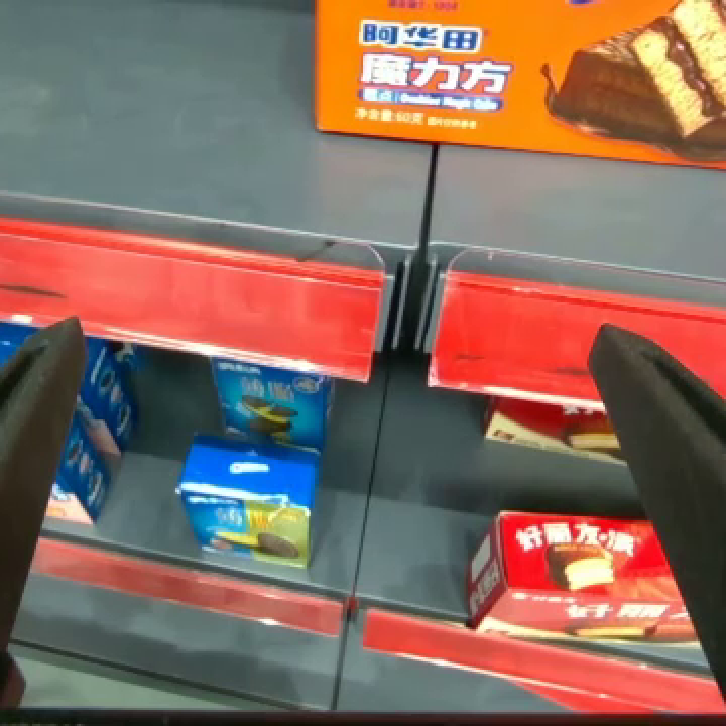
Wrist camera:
[request] Now find how far the blue box @ (247, 487) is from the orange box @ (716, 83). Give it in cm.
[reply] 36.7 cm.
[request] What does the blue box @ (247, 487) measure across? Give it in cm.
[reply] 9.7 cm.
[request] whats closer to the camera the blue box @ (247, 487) or the orange box @ (716, 83)
[reply] The orange box.
